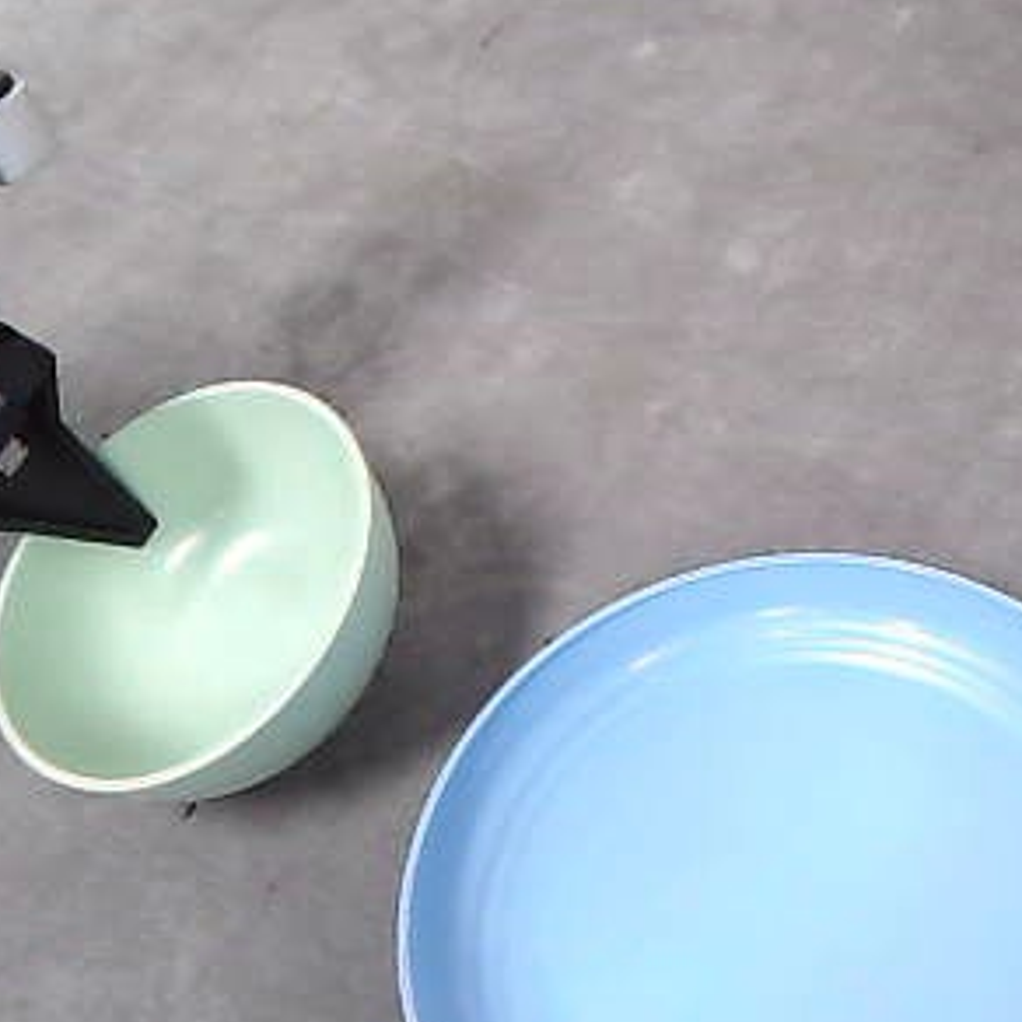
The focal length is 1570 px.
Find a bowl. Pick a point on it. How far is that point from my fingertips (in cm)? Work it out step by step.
Where the fingertips would meet: pixel (516, 947), depth ≈ 12.3 cm
Bowl: pixel (236, 593), depth ≈ 51.8 cm
Ahead = object depth − fingertip depth = 51.8 − 12.3 = 39.5 cm
Right of the fingertips ≈ -8.9 cm
Down from the fingertips ≈ -2.2 cm
Total distance = √(ahead² + right² + down²) = √(39.5² + (-8.9)² + (-2.2)²) = 40.5 cm
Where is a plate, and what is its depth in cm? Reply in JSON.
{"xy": [810, 929], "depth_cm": 40.2}
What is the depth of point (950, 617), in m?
0.427
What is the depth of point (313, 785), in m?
0.477
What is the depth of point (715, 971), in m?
0.402
